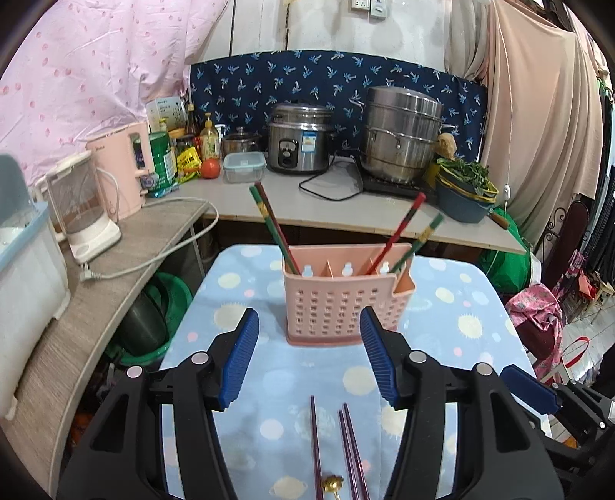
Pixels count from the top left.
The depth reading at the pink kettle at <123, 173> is 46cm.
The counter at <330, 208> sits 66cm from the camera.
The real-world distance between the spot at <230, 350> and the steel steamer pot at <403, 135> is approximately 74cm.
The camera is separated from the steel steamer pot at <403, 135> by 62cm.
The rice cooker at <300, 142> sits 76cm from the camera.
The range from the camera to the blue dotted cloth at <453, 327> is 37cm.
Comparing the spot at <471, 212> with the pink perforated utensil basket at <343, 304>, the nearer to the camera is the pink perforated utensil basket at <343, 304>.
